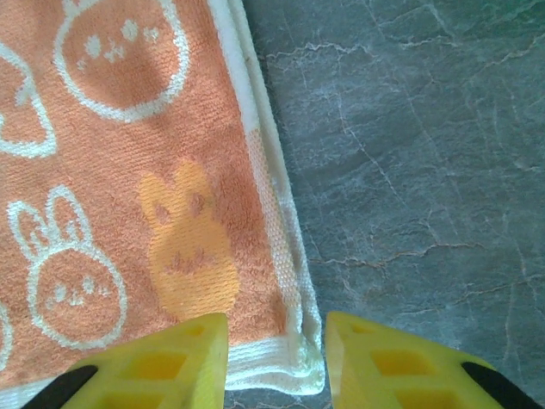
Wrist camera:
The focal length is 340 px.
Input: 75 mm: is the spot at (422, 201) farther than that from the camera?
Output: Yes
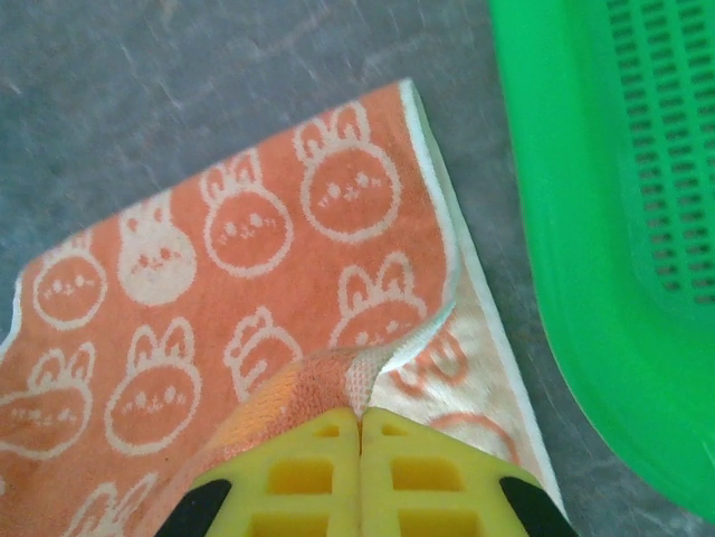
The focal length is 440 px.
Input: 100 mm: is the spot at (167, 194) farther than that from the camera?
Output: Yes
